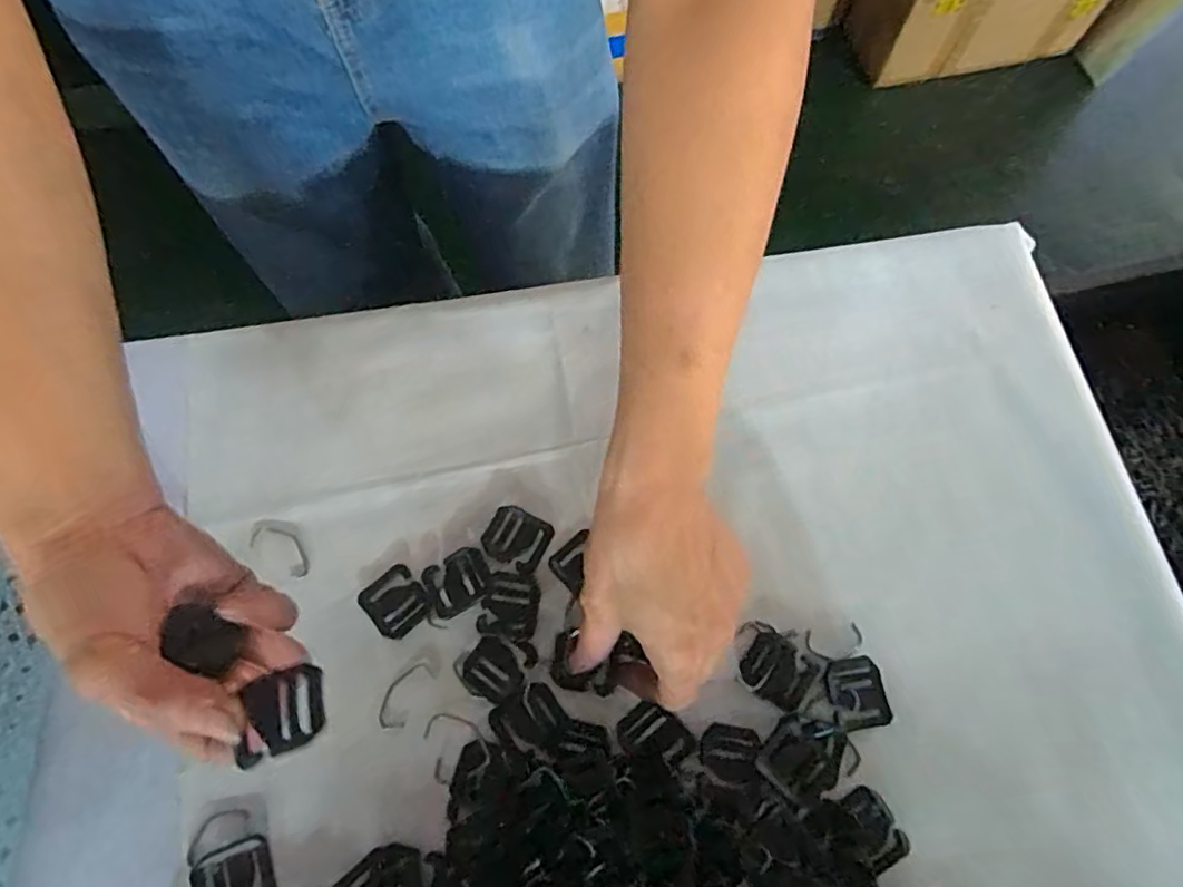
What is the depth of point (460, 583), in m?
0.356
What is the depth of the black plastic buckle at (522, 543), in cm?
36.5
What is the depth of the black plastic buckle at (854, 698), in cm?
34.3
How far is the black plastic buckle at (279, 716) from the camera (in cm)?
23.5
